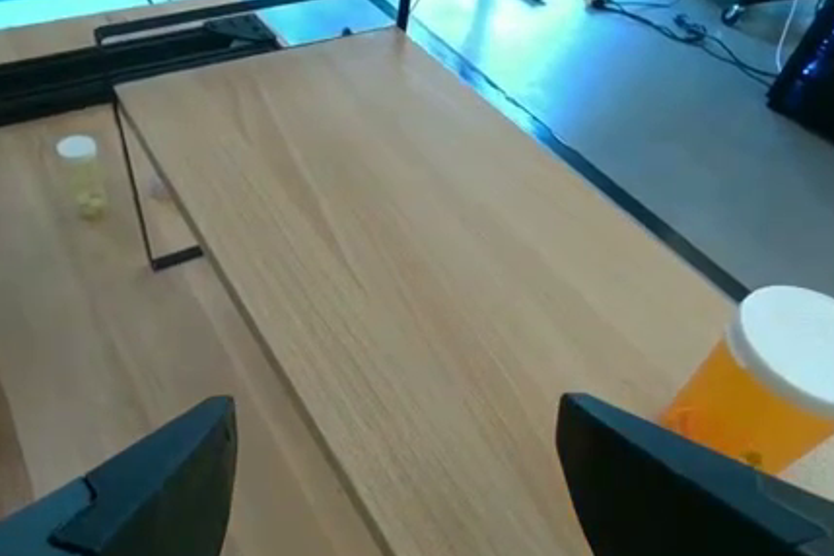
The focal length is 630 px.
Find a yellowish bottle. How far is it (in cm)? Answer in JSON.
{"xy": [76, 146], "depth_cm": 45.7}
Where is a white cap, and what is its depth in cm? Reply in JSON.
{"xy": [807, 343], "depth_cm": 18.0}
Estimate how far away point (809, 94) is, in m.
2.11
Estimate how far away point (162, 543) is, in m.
0.07
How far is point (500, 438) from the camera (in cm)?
22.9
